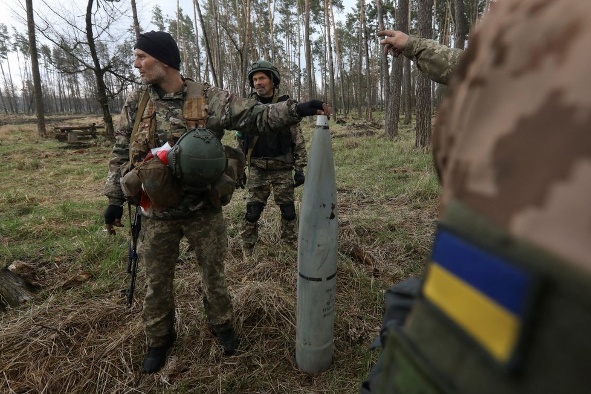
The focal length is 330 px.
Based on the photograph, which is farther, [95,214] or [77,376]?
[95,214]

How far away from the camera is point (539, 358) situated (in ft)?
1.14

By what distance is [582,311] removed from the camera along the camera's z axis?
312mm

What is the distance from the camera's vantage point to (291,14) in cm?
2820

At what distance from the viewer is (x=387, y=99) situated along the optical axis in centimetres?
1192

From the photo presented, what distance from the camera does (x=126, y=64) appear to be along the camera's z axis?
1312 centimetres

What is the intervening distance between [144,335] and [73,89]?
2372 inches

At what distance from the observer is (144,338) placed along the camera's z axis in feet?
7.95

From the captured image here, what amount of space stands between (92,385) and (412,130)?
1294 centimetres

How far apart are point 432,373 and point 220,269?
206 centimetres

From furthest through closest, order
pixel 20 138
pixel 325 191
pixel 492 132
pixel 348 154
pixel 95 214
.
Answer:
1. pixel 20 138
2. pixel 348 154
3. pixel 95 214
4. pixel 325 191
5. pixel 492 132

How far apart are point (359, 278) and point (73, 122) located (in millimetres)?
30095

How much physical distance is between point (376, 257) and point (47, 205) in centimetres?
541

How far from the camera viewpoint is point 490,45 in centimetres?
47

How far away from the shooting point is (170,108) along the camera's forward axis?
2174 mm

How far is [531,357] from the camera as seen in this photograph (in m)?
0.36

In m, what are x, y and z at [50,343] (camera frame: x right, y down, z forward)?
(-1.74, 1.04, 2.36)

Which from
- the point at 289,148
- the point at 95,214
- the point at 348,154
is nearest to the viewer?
the point at 289,148

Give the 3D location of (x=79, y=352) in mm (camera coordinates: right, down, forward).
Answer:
(-1515, 1091, 2328)

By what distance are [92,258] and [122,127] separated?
1949 mm

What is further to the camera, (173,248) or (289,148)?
(289,148)

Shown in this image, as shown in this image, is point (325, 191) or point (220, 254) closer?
point (325, 191)

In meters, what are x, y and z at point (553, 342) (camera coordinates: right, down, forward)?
(0.26, 0.15, 0.34)
